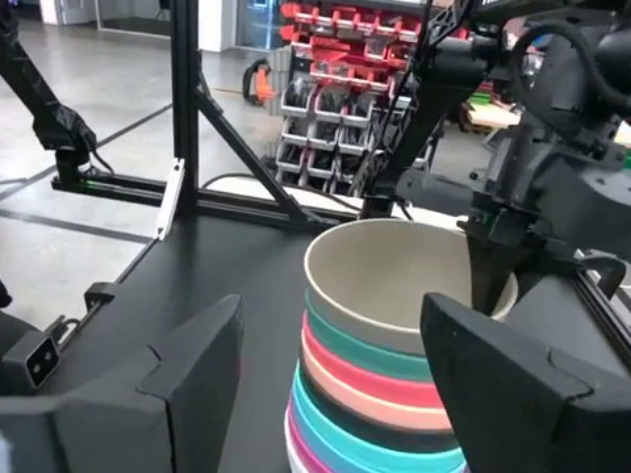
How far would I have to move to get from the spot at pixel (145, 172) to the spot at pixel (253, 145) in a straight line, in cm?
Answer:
98.9 centimeters
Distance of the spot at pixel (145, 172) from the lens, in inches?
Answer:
106.9 inches
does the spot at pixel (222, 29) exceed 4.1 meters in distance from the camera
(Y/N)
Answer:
Y
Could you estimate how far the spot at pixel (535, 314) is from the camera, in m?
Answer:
0.671 meters
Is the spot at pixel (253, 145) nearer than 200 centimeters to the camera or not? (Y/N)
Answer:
N
